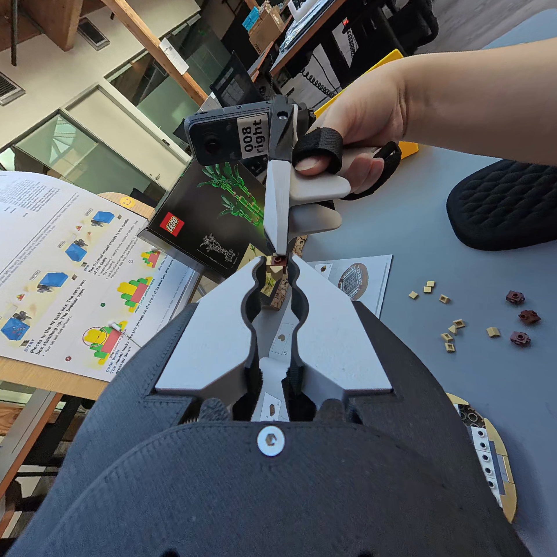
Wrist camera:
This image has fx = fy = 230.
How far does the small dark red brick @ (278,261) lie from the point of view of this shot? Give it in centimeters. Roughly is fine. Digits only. 14
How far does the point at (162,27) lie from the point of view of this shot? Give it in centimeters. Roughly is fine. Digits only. 491
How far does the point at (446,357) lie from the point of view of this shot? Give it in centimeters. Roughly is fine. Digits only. 24
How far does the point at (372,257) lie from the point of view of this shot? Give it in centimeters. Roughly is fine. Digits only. 37
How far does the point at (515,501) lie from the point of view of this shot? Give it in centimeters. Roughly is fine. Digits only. 16
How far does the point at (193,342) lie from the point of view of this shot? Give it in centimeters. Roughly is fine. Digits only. 8
